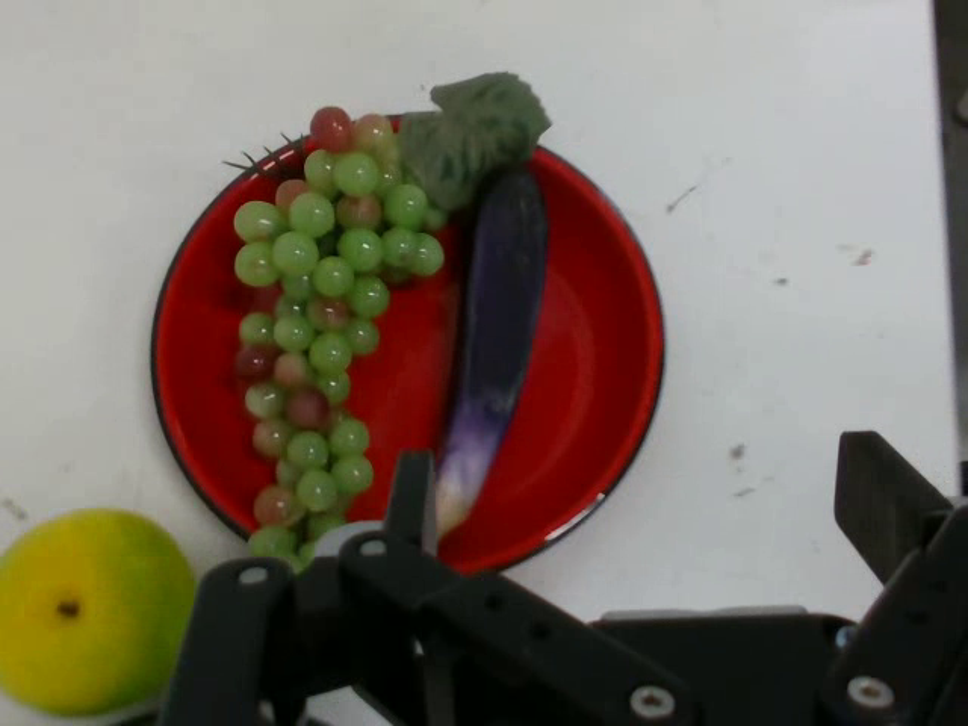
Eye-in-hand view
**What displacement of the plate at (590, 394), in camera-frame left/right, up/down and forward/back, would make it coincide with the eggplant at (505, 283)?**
0.04 m left, 0.05 m up, 0.03 m back

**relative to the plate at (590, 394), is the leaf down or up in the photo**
up

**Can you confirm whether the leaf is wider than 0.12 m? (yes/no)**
no

